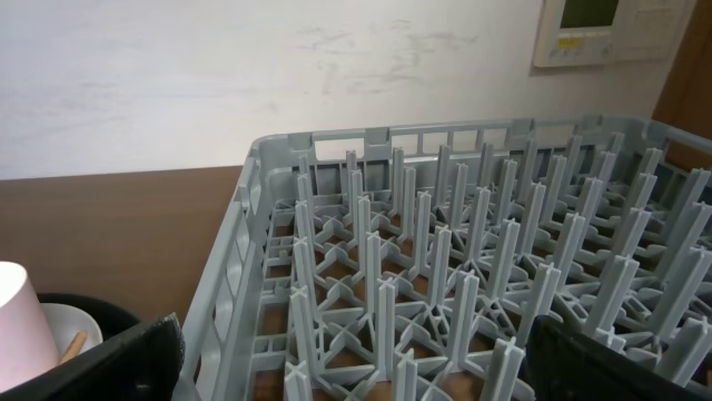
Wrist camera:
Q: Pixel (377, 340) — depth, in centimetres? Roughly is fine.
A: Pixel (377, 340) sits about 25 centimetres away.
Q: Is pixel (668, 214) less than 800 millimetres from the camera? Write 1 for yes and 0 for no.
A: 1
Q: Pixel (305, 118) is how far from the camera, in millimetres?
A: Looks like 593 millimetres.
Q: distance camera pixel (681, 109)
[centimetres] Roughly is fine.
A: Estimated at 61 centimetres.
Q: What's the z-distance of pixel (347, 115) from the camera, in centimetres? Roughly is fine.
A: Around 59 centimetres.
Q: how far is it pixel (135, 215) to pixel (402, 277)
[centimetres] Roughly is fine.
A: Close to 38 centimetres.
